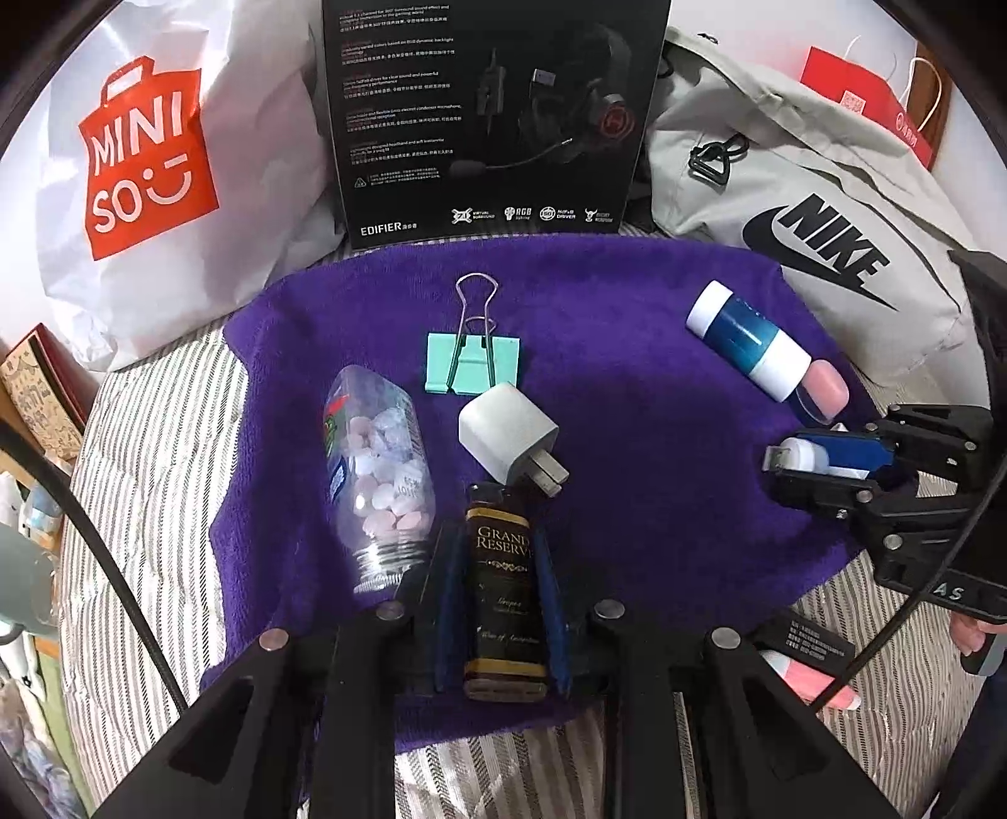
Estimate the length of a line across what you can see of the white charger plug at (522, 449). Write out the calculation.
Real size ≈ 4.6 cm
Opposite edges: (472, 399), (561, 488)
Apparent size = √((561 − 472)² + (488 − 399)²) = 126 px
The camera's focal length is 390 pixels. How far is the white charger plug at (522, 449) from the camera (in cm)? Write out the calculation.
Depth = focal length × real size ÷ apparent size = 390 × 4.6 ÷ 126 = 14.2 cm
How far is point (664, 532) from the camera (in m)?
0.15
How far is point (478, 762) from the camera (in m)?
0.10
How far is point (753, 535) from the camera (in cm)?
14.6
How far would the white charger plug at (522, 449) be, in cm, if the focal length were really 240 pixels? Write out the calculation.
Depth = focal length × real size ÷ apparent size = 240 × 4.6 ÷ 126 = 8.8 cm
